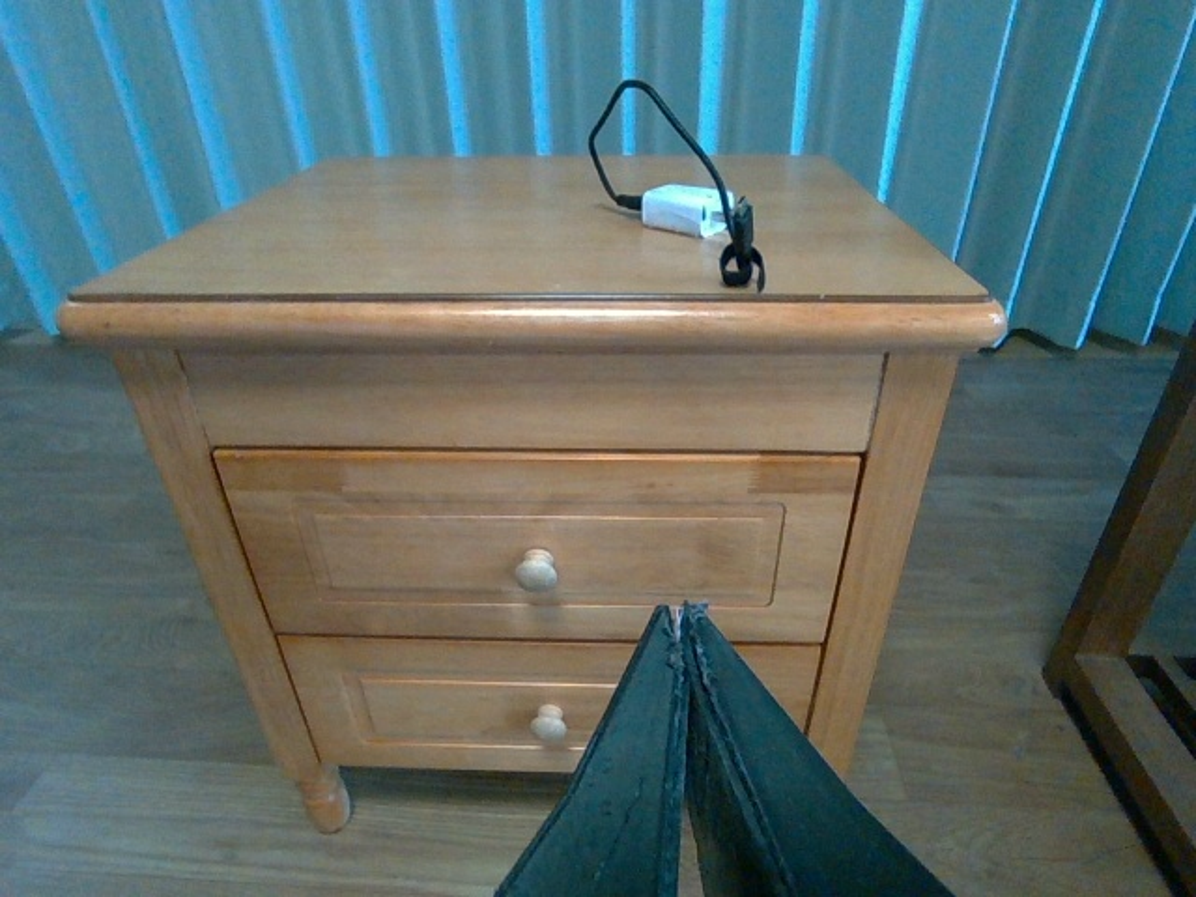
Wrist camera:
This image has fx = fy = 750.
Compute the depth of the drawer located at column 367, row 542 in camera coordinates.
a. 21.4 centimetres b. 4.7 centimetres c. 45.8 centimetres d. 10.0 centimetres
c
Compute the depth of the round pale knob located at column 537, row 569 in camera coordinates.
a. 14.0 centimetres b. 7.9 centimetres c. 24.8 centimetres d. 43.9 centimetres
d
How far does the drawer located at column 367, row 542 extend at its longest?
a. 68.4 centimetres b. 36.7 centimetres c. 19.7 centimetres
b
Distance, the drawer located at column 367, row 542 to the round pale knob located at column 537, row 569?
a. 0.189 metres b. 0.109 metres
b
